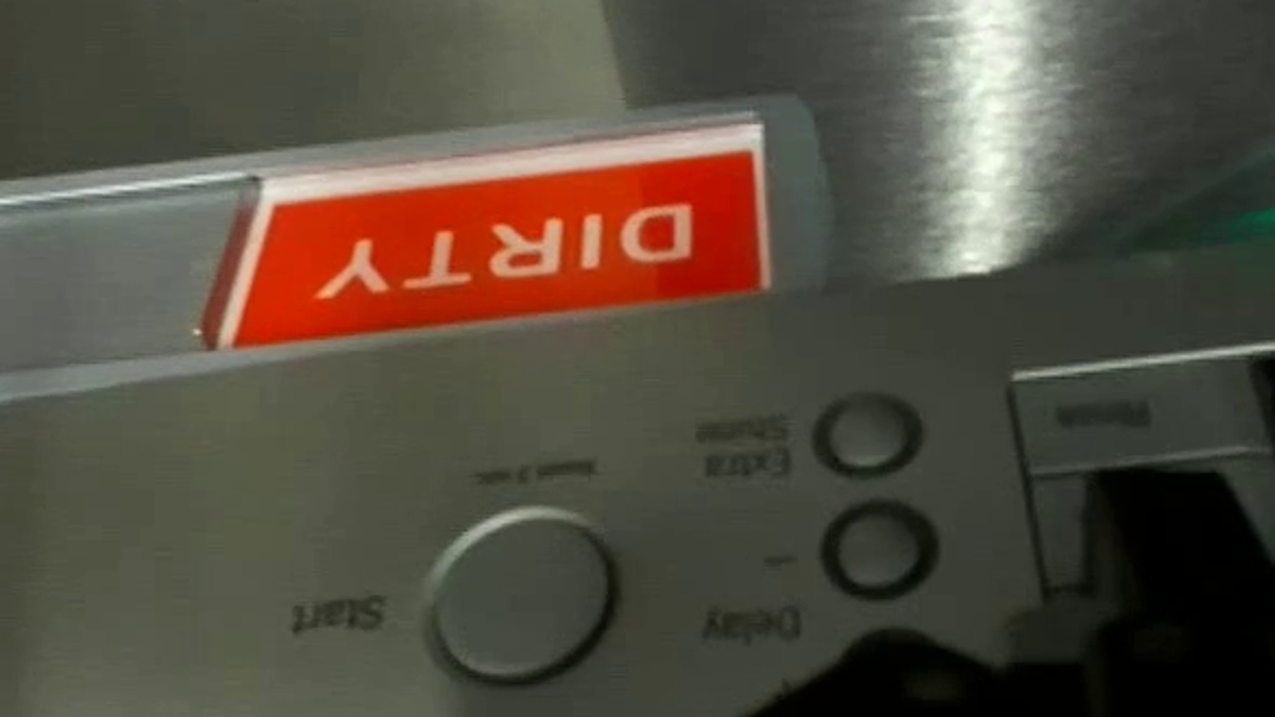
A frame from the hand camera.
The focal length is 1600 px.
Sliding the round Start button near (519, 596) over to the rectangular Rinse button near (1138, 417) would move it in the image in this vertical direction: up.
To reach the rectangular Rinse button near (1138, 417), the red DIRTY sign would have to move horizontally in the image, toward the right.
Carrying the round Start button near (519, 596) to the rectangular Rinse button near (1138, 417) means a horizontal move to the right in the frame.
